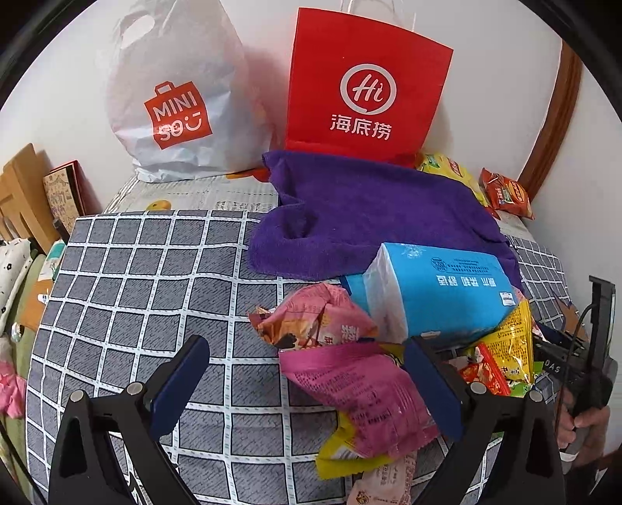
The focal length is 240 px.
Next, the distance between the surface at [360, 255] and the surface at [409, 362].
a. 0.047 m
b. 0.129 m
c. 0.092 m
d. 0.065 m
b
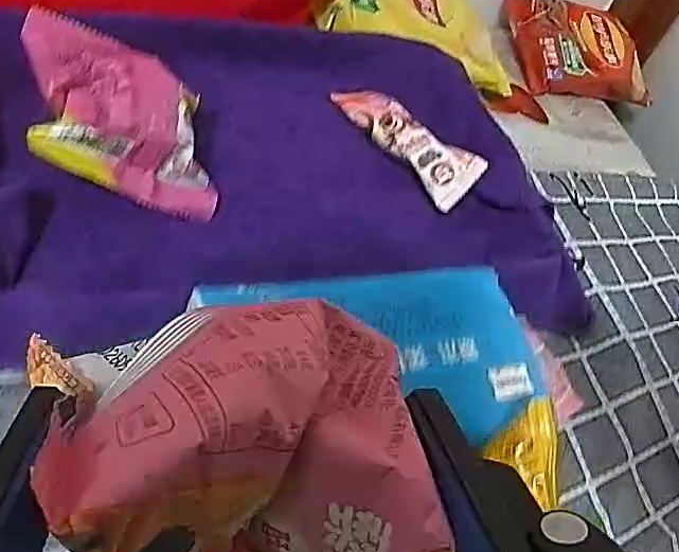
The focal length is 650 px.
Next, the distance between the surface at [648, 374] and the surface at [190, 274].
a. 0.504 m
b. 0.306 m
b
